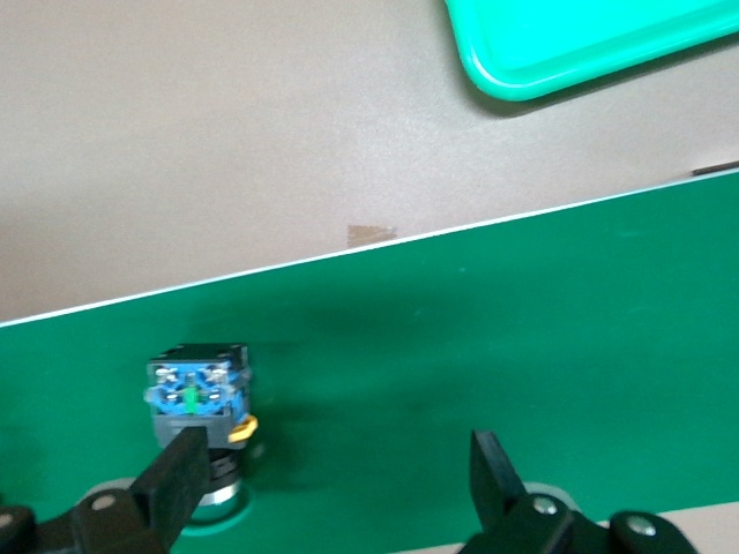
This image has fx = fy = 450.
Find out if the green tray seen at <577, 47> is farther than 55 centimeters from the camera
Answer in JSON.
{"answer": false}

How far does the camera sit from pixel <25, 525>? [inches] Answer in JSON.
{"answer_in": 3.9}

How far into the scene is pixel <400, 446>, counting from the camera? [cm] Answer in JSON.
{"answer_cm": 20.7}

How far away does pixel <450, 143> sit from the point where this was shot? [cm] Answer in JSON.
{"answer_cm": 25.9}

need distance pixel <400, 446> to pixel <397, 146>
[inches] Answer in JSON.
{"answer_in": 6.5}

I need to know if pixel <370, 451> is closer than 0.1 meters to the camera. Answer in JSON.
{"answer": false}

